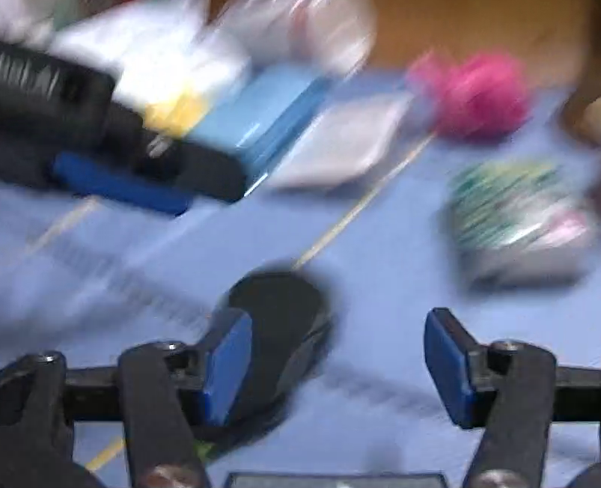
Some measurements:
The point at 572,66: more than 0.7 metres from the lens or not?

nope

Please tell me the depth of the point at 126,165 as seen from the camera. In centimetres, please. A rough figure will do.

about 15 centimetres

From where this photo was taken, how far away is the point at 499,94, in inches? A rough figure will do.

about 13 inches

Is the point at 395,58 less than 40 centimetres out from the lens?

nope

